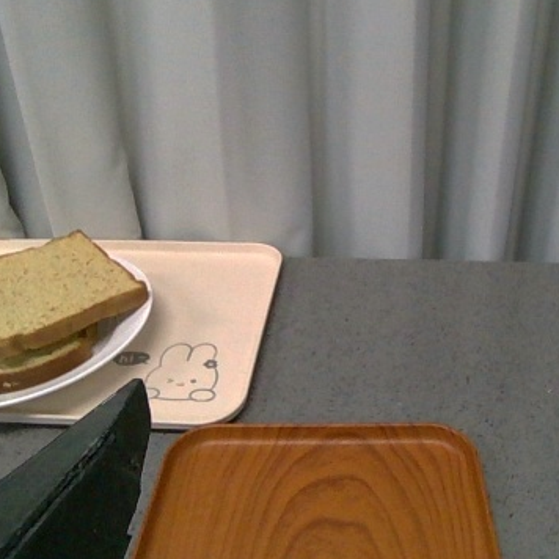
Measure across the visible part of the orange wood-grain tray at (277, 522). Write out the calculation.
Actual size ≈ 21.9 cm
Edges: (143, 523), (492, 523)
Size in the image = 492 - 143 = 349 px
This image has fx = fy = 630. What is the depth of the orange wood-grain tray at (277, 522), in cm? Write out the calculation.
Distance from the camera = focal length * actual size / size in the image = 630 * 21.9 / 349 = 39.5 cm
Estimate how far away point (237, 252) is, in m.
0.67
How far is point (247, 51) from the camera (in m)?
0.56
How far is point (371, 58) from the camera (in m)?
0.58
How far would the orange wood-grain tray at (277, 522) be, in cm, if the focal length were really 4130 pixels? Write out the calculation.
Distance from the camera = focal length * actual size / size in the image = 4130 * 21.9 / 349 = 259.2 cm
